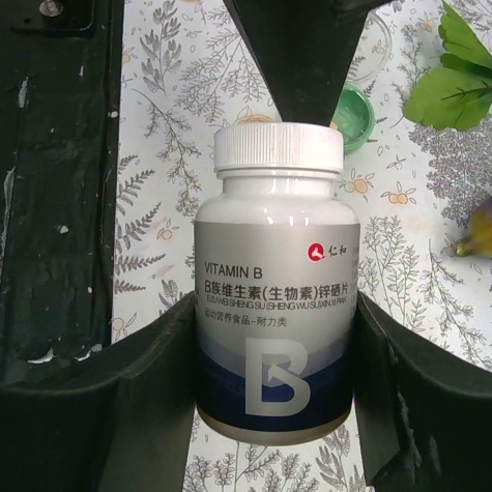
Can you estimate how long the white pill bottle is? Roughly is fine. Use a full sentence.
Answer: At full length, the white pill bottle measures close to 3 inches.
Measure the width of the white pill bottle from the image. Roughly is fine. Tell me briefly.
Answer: Width-wise, the white pill bottle comes in at 2 inches.
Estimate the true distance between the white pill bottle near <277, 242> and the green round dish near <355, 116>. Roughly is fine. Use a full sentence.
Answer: Between the white pill bottle near <277, 242> and the green round dish near <355, 116>, the distance is 11 inches.
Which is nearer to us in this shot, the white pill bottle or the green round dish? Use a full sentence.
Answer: Of the white pill bottle and the green round dish, nearest the camera position is the white pill bottle.
